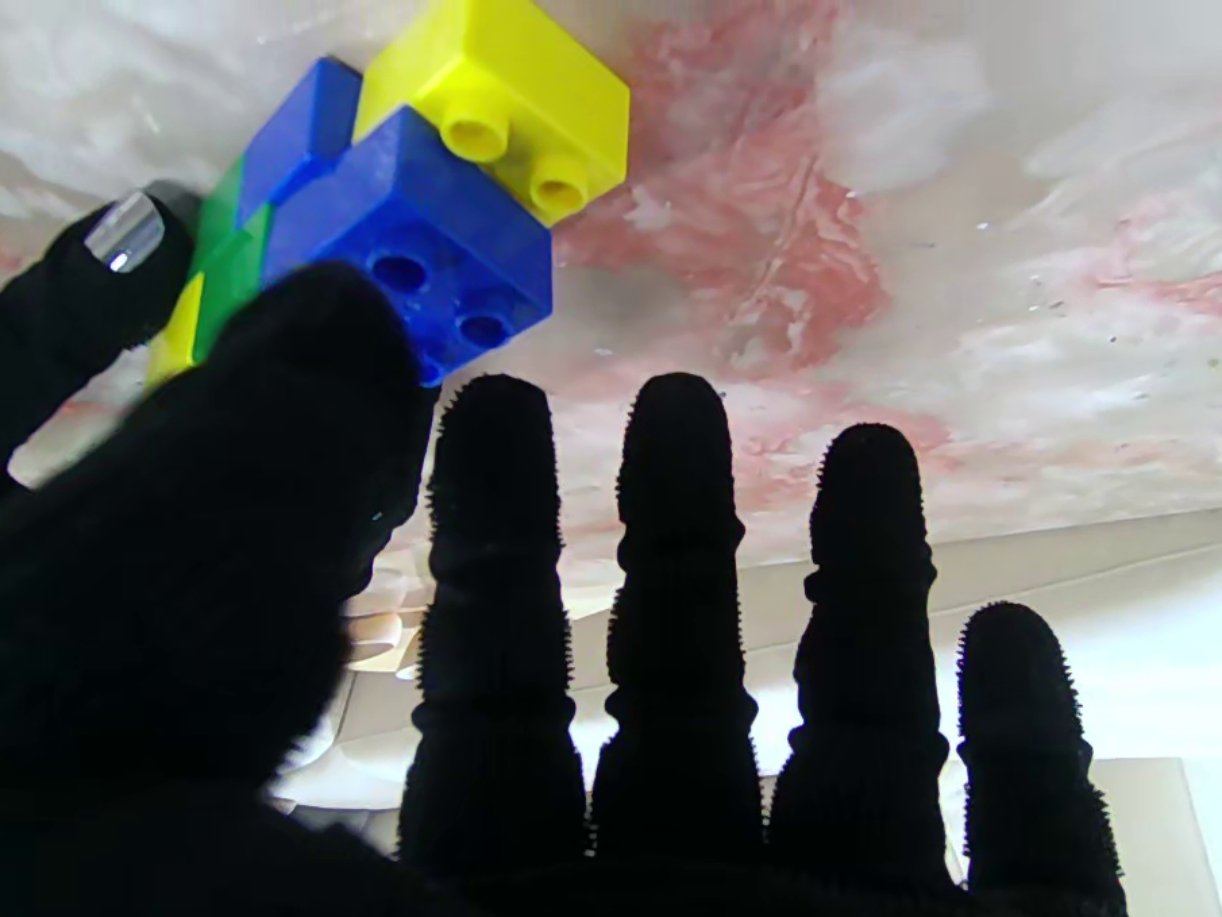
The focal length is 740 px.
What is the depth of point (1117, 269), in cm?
18.8
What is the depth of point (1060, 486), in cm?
35.9
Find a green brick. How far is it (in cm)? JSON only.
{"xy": [235, 261], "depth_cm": 13.1}
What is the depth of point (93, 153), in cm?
14.6
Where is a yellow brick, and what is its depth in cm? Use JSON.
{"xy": [523, 103], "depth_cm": 11.0}
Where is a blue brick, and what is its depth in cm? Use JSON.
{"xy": [403, 214], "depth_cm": 10.5}
